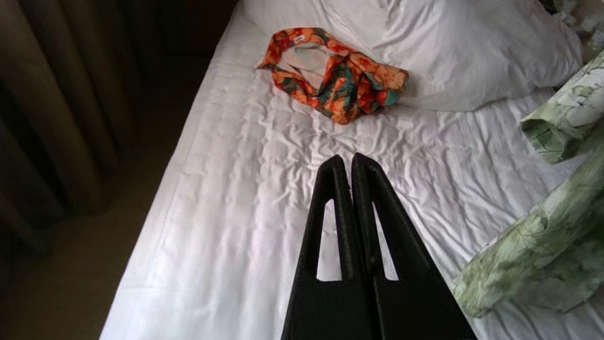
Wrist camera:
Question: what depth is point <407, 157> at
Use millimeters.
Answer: 989 millimeters

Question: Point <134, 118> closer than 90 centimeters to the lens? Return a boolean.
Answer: False

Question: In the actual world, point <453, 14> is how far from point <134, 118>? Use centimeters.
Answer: 138.0 centimeters

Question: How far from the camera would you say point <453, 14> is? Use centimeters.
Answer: 103.1 centimeters

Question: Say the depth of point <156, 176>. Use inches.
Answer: 60.3 inches

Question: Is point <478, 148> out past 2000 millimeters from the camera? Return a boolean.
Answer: False

